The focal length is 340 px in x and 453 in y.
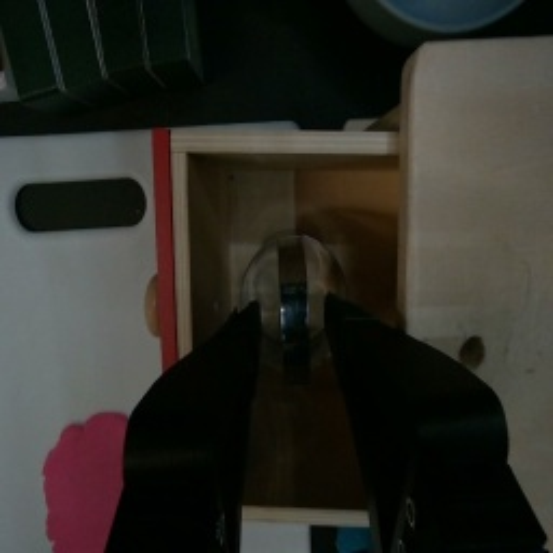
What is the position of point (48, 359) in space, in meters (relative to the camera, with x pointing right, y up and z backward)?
(-0.150, -0.041, -0.221)

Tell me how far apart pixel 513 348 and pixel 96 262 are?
0.719 feet

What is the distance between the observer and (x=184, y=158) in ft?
0.384

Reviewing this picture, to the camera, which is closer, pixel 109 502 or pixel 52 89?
pixel 52 89

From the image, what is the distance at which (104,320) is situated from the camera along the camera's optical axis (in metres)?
0.218

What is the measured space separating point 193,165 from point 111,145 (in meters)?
0.109

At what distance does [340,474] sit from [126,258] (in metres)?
0.158

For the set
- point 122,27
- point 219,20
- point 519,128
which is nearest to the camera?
point 519,128

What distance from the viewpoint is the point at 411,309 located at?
0.347 feet

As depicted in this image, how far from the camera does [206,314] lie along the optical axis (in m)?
0.147

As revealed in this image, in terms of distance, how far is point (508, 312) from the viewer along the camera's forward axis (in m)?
0.106

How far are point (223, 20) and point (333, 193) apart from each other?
0.101 metres

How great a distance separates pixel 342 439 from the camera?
160 millimetres

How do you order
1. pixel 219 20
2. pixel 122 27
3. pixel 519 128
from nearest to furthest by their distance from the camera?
1. pixel 519 128
2. pixel 122 27
3. pixel 219 20

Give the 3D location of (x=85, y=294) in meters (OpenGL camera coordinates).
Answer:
(-0.123, -0.009, -0.215)

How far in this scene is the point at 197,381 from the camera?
0.276ft

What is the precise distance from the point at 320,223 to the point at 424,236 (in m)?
0.106

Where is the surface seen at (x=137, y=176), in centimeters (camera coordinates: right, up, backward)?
(-8.6, 4.6, -20.7)

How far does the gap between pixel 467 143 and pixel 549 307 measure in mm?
48

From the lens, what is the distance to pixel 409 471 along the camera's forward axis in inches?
3.00

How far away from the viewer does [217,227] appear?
0.556 ft

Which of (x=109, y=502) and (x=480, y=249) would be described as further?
(x=109, y=502)

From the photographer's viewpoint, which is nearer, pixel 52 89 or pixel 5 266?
pixel 52 89
